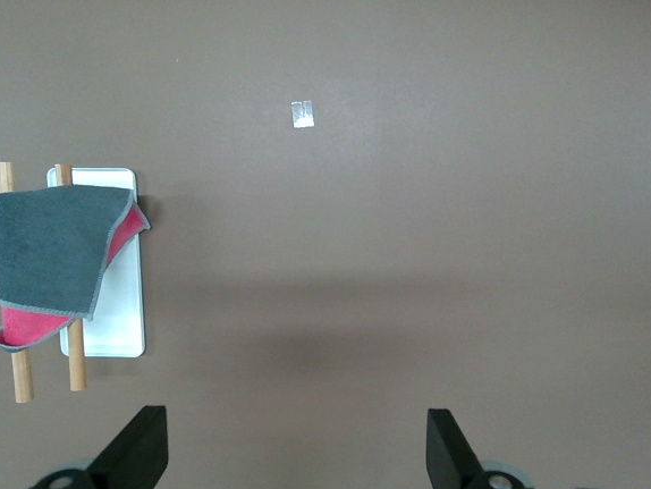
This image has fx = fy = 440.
<question>Find the tray. Give the pixel, then the depth in centimetres.</question>
<answer>column 119, row 302, 55 cm</answer>
<question>What distance separates point column 492, row 104 from the camera (centimetres)?</question>
<answer>53</answer>
<question>What distance is point column 429, row 234 from the camera at (centimetres)?</question>
<answer>55</answer>
